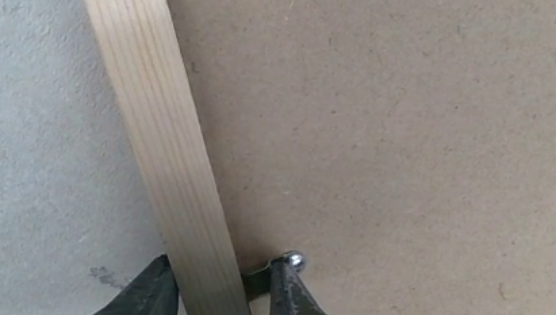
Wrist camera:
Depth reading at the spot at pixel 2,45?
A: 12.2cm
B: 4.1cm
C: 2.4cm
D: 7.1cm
A
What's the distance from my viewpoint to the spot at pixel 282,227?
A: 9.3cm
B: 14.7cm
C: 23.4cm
B
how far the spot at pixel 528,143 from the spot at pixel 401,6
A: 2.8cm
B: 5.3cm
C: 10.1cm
B
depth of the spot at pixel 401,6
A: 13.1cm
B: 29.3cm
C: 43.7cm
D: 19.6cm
A
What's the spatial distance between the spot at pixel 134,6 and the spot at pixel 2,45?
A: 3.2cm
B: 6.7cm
A
